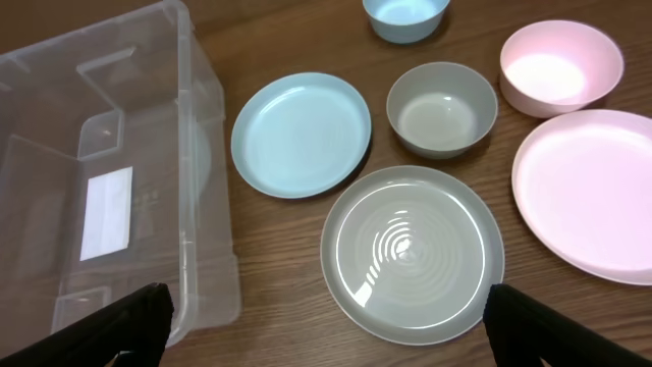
I need to know which of the grey plate at (x=412, y=255) and the light blue plate at (x=301, y=133) is farther from the camera.
Answer:
The light blue plate.
Using depth, how far is the grey plate at (x=412, y=255) from the light blue plate at (x=301, y=133)?
Answer:
214 mm.
Depth to the spot at (x=360, y=61), please.
Answer:
479 mm.
